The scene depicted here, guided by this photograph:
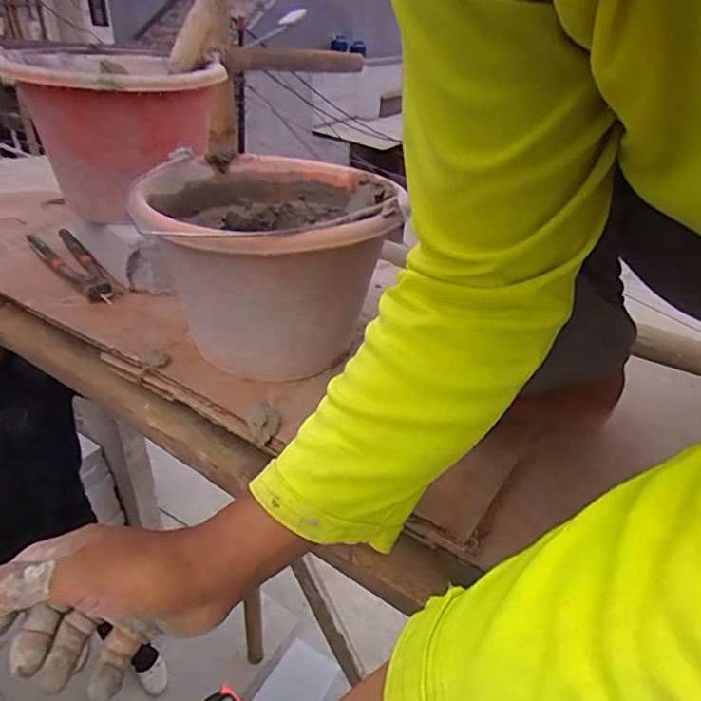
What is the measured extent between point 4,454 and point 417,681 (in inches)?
70.36

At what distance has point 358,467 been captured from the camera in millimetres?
291

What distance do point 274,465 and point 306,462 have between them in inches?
0.92

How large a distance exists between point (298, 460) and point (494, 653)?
14.4 centimetres

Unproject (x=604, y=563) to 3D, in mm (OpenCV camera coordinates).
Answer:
(88, 74, 187)

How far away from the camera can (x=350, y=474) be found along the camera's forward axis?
29.1 centimetres

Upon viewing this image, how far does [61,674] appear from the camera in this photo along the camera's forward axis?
0.976 feet

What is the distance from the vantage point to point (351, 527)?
0.30m

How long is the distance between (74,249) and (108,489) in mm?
2087

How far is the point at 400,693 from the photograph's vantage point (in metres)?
0.20

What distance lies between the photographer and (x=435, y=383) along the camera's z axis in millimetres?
293

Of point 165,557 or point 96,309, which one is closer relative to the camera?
point 165,557

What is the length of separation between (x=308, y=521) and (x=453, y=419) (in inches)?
3.81

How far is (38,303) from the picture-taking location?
60.2 centimetres

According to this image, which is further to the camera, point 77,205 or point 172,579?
point 77,205

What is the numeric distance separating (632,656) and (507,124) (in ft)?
0.65

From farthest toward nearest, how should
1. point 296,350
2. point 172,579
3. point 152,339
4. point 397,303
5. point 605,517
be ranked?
point 152,339
point 296,350
point 397,303
point 172,579
point 605,517

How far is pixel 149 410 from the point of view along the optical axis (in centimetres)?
52.5

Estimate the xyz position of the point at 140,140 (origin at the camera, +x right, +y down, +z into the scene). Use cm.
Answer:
(-21.4, -21.4, 54.7)

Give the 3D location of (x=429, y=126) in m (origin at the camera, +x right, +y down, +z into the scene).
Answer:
(0.035, -0.100, 0.240)

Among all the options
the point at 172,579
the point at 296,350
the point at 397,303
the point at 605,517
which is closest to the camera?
the point at 605,517

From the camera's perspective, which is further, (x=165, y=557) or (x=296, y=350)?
(x=296, y=350)

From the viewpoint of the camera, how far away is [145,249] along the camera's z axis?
1.912 ft
